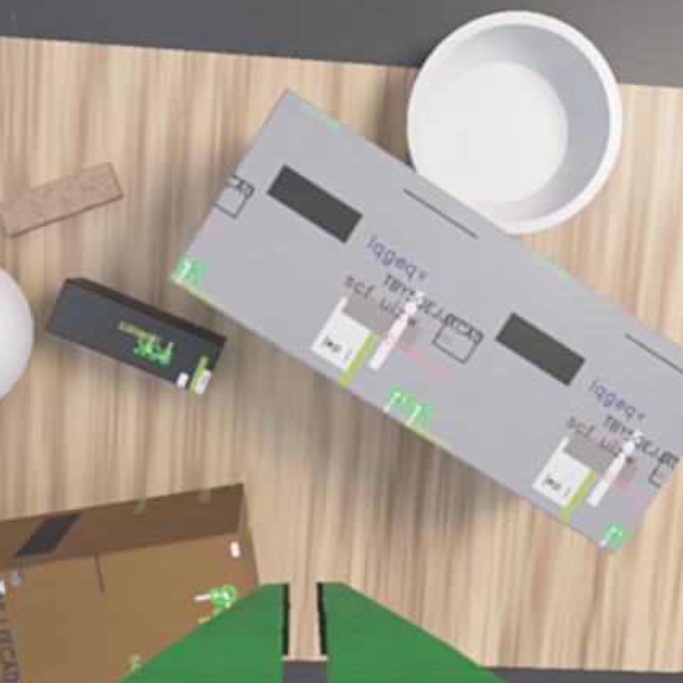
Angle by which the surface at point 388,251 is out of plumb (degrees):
90 deg
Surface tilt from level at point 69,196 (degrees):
0 deg
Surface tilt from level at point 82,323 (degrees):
0 deg
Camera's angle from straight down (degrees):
9 deg
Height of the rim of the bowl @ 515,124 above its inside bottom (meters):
0.02 metres
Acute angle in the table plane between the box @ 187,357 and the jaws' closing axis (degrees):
25 deg
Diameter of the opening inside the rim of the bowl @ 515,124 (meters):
0.08 metres
